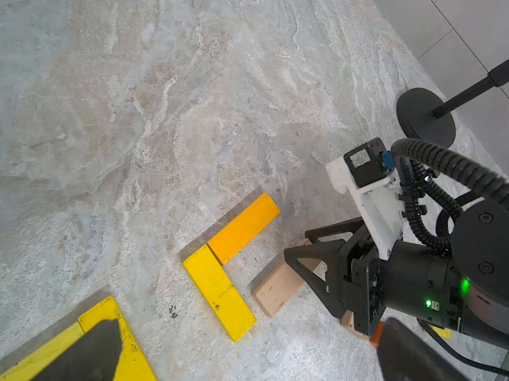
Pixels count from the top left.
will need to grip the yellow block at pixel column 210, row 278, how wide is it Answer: 2.8 cm
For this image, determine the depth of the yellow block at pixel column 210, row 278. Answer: 27.2 cm
